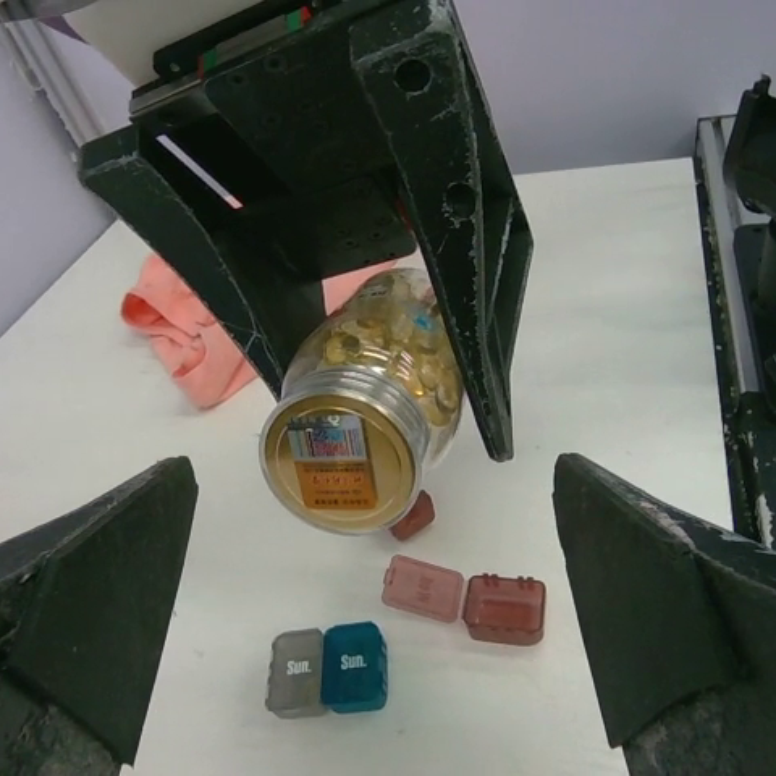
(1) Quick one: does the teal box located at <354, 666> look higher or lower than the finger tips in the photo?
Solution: lower
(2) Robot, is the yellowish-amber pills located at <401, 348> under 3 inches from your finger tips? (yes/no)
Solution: yes
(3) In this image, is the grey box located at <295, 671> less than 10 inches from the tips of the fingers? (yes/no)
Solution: yes
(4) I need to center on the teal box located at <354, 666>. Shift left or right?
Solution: left
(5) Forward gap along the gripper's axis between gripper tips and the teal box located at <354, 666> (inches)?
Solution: 0.3 inches
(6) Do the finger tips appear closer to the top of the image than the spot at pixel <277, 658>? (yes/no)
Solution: yes
